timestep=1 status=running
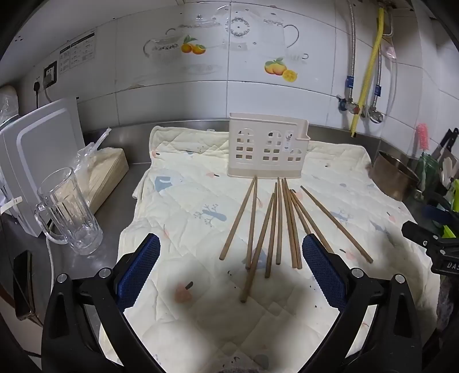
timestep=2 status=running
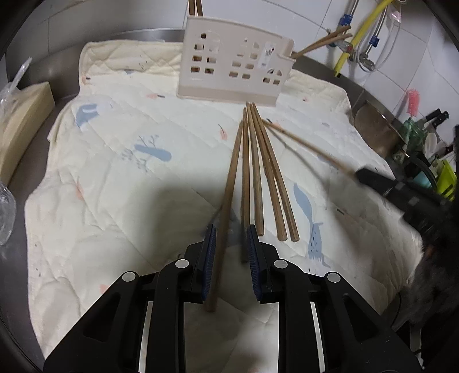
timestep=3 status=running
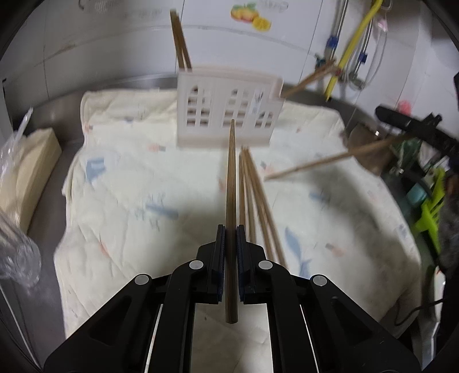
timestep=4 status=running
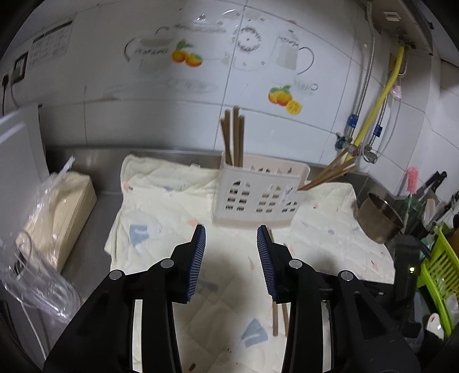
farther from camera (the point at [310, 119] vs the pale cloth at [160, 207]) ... The point at [310, 119]
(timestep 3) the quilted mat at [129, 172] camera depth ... 25 cm
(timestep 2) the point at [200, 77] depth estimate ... 24 cm
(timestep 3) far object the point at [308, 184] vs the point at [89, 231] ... The point at [308, 184]
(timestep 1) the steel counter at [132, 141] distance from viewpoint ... 45 cm
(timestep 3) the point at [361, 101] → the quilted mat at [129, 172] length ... 78 cm
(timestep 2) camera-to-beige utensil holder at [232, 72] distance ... 24 cm
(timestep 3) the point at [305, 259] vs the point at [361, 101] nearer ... The point at [305, 259]
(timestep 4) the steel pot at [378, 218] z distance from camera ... 38 cm
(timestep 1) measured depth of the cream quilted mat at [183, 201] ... 34 cm
